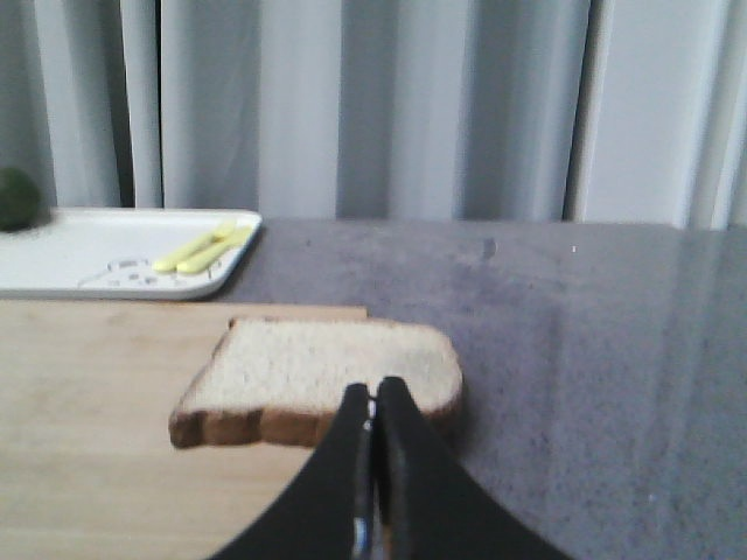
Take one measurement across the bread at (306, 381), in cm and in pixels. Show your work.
True size ≈ 13.6 cm
Opposite edges: (191, 383), (461, 380)
Apparent size = √((461 − 191)² + (383 − 380)²) = 270 px
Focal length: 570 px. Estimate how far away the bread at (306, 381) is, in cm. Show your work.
Distance from the camera = focal length × true size / apparent size = 570 × 13.6 / 270 = 28.7 cm
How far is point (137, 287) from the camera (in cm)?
49.4
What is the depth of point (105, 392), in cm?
31.2
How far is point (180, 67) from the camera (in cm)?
69.7
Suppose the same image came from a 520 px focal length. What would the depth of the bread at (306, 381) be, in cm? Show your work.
Distance from the camera = focal length × true size / apparent size = 520 × 13.6 / 270 = 26.2 cm
